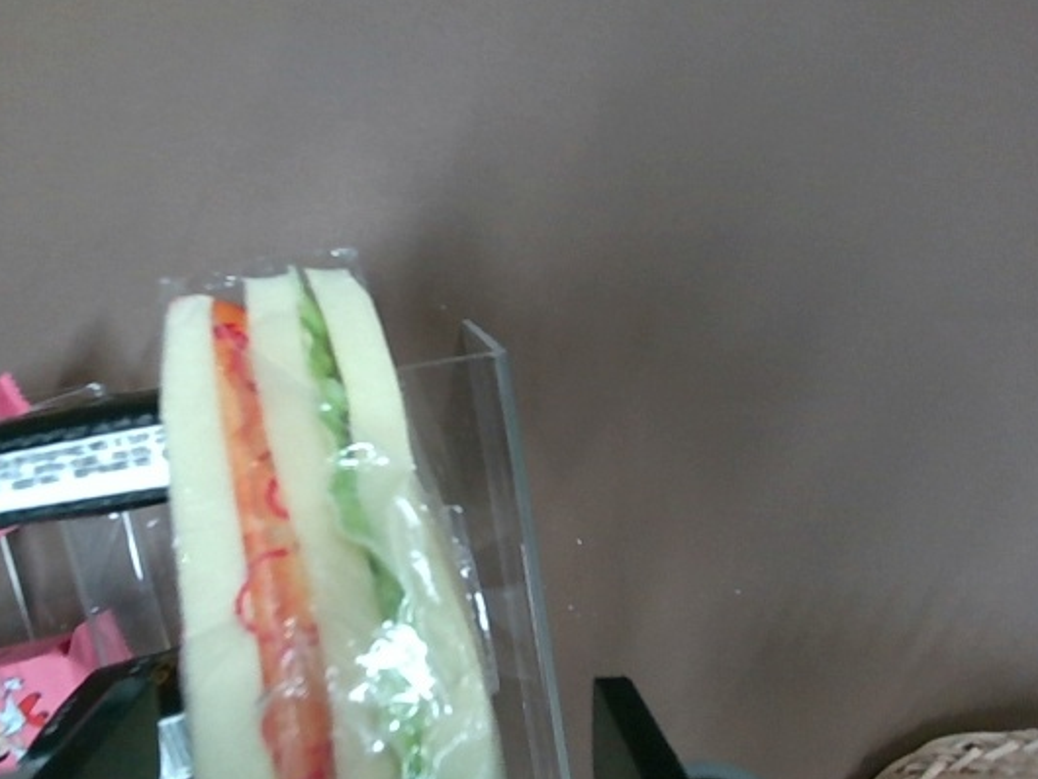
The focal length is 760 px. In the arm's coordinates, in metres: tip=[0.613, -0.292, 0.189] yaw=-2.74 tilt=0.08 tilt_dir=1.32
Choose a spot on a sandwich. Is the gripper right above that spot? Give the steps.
Sandwich: pixel (314, 625)
Going straight down, the gripper lands at: (382, 686)
Offset right in the image ≈ -0.010 m
Offset up in the image ≈ 0.023 m
Image right, in the arm's axes = (cos(yaw), sin(yaw)) = (cos(-2.74), sin(-2.74)) = (-0.920, -0.391)
Image up, in the arm's axes = (-sin(yaw), cos(yaw)) = (0.391, -0.920)
Move = offset right * image right + offset up * image up = -0.010 * (-0.920, -0.391) + 0.023 * (0.391, -0.920) = (0.018, -0.017) m
New position = tip + move = (0.613, -0.292) + (0.018, -0.017) = (0.631, -0.309) m
Distance to move = sqrt(0.018^2 + (-0.017)^2) = 0.025 m
Lined up (within 0.02 m)? 0.025 >= 0.02, so no
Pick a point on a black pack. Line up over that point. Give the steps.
Black pack: pixel (51, 462)
Going straight down, the gripper lands at: (382, 686)
Offset right in the image ≈ -0.097 m
Offset up in the image ≈ 0.036 m
Image right, in the arm's axes = (cos(yaw), sin(yaw)) = (cos(-2.74), sin(-2.74)) = (-0.920, -0.391)
Image up, in the arm's axes = (-sin(yaw), cos(yaw)) = (0.391, -0.920)
Move = offset right * image right + offset up * image up = -0.097 * (-0.920, -0.391) + 0.036 * (0.391, -0.920) = (0.103, 0.005) m
New position = tip + move = (0.613, -0.292) + (0.103, 0.005) = (0.716, -0.287) m
Distance to move = sqrt(0.103^2 + 0.005^2) = 0.103 m
Lined up before the move (within 0.02 m)? 0.103 >= 0.02, so no
